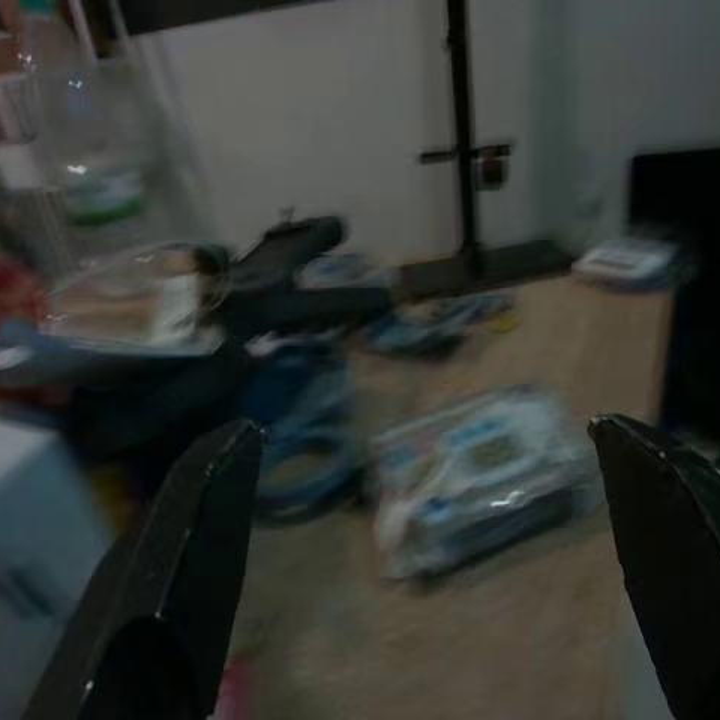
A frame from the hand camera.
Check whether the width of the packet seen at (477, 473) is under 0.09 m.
yes
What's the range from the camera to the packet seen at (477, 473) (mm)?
Close to 280 mm.
